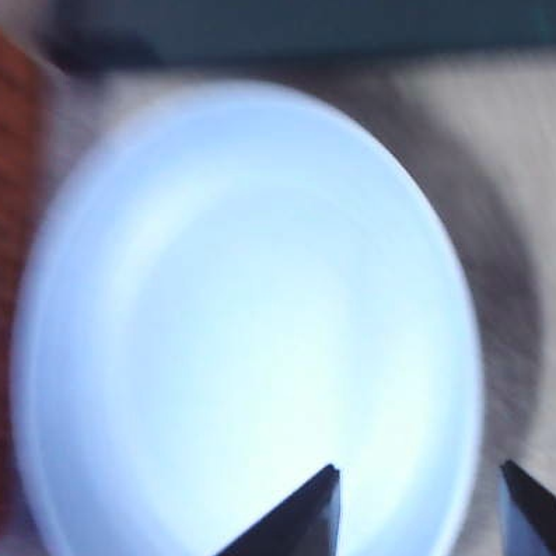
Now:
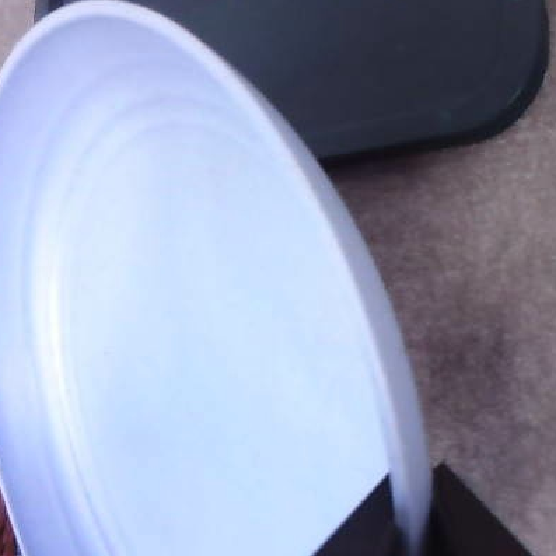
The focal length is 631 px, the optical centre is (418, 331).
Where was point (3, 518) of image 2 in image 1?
[4, 396]
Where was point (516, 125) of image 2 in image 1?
out of view
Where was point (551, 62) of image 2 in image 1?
out of view
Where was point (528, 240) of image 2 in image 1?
out of view
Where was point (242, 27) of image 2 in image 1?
out of view
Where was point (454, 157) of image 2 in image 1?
[541, 65]
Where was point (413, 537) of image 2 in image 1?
on the gripper
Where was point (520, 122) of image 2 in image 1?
out of view
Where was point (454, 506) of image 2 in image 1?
on the gripper
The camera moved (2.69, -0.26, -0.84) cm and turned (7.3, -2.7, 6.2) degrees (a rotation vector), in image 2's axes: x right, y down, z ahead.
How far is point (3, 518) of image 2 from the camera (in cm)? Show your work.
Same point in image 1: (4, 396)
Lens distortion: small
Corrected for the turn = (4, 396) rotated by (-7.3, 2.7, -6.2) degrees = (49, 519)
Parallax in x = 49 - 3 = 46 px
Pixels from centre = 49 - 418 = -369 px
Depth = (focal length × move right - pixels from centre × move ahead) / parallax = (631 × 2.69 - (-369) × (-0.84)) / 46 = (1697.39 - 309.96) / 46 = 1387.43 / 46 = 30.2 cm
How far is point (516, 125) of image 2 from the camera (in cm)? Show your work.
Same point in image 1: out of view, so can't triangulate
Depth ≈ 19.6 cm
